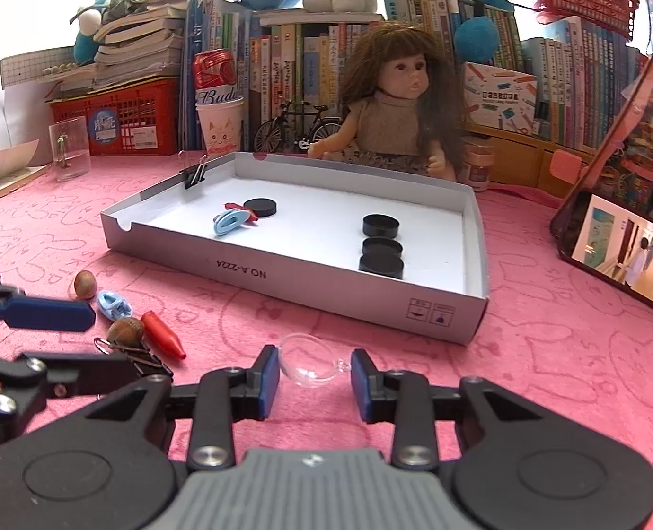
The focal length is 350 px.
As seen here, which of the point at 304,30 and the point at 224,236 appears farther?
the point at 304,30

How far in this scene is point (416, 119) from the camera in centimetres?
42.8

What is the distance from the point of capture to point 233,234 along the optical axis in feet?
1.00

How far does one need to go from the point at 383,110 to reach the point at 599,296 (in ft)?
1.13

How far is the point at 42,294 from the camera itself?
0.21 metres

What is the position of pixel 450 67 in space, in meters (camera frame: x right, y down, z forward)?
(0.173, -0.272, 0.410)

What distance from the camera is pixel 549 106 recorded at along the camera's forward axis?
432 mm

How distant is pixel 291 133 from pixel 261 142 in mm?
57

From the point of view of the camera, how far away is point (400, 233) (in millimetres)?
324

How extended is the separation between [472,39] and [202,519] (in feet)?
1.94

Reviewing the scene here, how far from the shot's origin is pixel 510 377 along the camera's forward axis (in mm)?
178

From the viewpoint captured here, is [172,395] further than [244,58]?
No

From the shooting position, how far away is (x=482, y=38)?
0.41m

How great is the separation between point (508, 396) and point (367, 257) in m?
0.19

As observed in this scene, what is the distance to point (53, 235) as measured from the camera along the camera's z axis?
29.6 cm

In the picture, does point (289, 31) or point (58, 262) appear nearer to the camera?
point (58, 262)

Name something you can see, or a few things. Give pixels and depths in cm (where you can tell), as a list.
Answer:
- binder clip [196,173]: 36.7 cm
- small clear cup [309,367]
- glass [69,147]
- phone [626,248]
- doll [394,111]: 43.0 cm

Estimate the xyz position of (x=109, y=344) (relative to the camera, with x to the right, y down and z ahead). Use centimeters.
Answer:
(-12.3, 4.5, 16.9)
